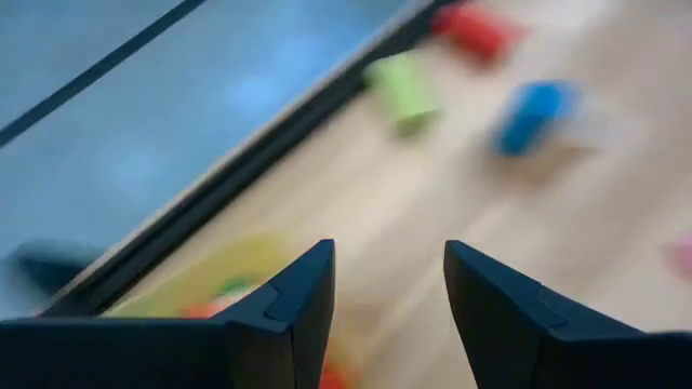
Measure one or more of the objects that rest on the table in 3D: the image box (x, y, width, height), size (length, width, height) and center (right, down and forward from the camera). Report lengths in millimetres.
1. green cylinder: [367, 52, 70, 83], [68, 38, 26], [46, -83, 293] mm

